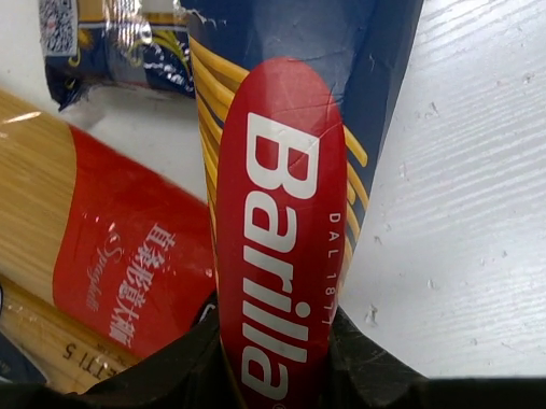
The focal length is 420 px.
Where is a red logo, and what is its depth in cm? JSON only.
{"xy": [282, 159], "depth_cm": 8.2}
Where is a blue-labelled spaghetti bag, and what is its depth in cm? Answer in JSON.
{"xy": [100, 39], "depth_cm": 15.3}
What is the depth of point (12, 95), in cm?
18.9
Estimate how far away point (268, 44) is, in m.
0.078
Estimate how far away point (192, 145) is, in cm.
19.0
